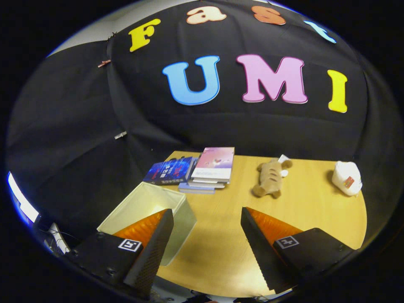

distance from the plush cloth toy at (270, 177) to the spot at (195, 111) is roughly 590 mm
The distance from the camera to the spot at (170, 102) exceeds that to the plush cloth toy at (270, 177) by 311 mm.
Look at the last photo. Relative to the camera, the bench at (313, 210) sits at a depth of 346 mm.
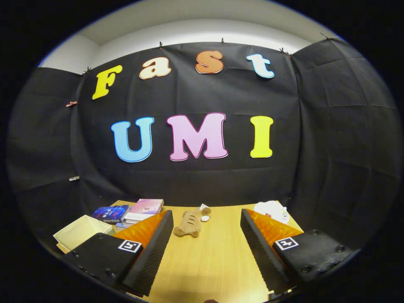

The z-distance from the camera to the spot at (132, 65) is 790 mm.
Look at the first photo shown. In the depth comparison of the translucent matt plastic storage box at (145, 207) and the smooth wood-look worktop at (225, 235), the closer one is the smooth wood-look worktop.
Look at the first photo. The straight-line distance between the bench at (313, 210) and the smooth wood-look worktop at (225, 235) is 355 mm.
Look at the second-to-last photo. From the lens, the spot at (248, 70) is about 557 mm away.
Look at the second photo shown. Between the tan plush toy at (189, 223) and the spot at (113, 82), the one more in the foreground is the tan plush toy at (189, 223).
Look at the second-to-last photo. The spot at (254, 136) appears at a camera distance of 759 mm.
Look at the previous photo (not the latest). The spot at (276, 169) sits 540 mm from the camera.
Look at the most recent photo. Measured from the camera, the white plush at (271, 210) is 495 mm away.
